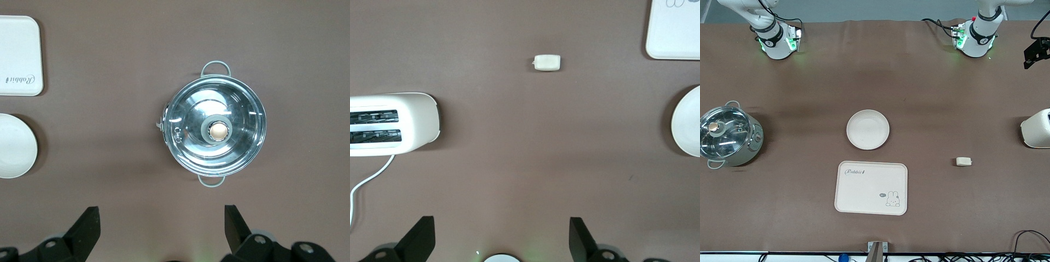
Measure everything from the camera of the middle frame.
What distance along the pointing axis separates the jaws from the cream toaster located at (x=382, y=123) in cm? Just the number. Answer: 33.1
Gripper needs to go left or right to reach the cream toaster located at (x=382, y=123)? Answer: left
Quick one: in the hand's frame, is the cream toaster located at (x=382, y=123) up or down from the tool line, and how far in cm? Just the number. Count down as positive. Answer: -7.6
